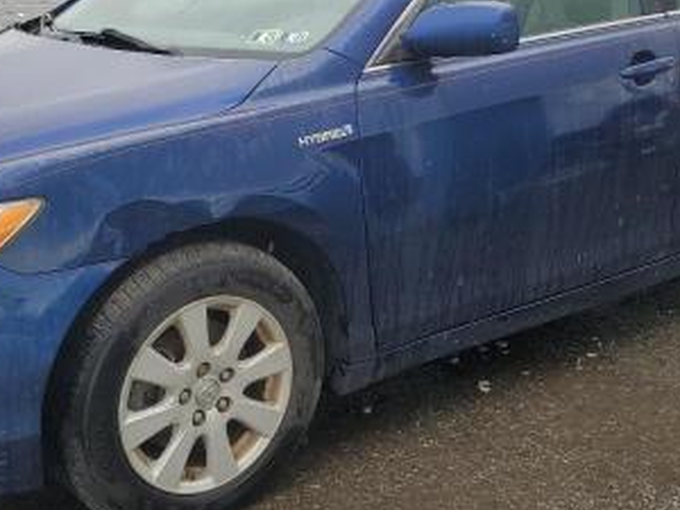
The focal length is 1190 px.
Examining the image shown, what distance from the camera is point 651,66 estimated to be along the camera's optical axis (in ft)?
12.4

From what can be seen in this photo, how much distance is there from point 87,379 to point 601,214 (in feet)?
5.85

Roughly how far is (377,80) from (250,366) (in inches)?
32.9

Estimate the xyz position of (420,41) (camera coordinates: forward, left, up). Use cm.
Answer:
(318, -22, 57)

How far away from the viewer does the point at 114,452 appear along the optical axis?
2.81 metres

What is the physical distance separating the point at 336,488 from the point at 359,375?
1.03ft

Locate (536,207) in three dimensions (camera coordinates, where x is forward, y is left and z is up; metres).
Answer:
(3.54, -0.58, 0.14)

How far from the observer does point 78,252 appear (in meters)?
2.67

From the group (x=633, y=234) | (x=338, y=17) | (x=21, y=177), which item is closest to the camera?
(x=21, y=177)

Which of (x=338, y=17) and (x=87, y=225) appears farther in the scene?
(x=338, y=17)

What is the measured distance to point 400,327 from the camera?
3348 mm

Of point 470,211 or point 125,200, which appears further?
point 470,211

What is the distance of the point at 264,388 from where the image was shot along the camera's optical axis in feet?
10.2

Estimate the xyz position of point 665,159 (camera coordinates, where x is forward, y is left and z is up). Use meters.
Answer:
(3.89, -1.06, 0.31)

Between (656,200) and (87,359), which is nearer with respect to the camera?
(87,359)

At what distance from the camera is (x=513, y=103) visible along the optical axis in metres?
3.43

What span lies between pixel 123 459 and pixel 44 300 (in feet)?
1.49

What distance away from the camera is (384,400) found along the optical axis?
12.7ft

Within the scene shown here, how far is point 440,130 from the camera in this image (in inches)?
129

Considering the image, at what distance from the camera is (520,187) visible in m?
3.47

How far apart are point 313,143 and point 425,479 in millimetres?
1006

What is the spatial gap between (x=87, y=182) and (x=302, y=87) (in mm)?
670

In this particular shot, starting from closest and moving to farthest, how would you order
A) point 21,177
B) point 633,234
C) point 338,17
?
point 21,177, point 338,17, point 633,234
